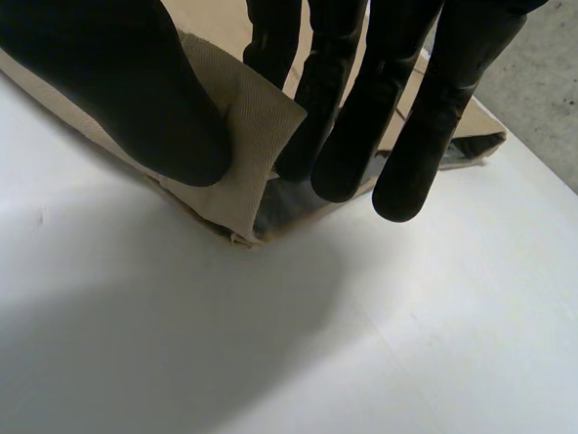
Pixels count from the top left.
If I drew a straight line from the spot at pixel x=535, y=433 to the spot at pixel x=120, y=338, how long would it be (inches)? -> around 7.0 in
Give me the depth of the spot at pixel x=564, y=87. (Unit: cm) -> around 54.2 cm
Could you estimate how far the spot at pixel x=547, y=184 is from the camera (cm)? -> around 47.5 cm
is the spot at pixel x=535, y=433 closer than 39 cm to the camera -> yes
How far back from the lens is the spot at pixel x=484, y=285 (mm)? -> around 224 mm
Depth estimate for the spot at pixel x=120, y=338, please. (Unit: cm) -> around 10.6 cm
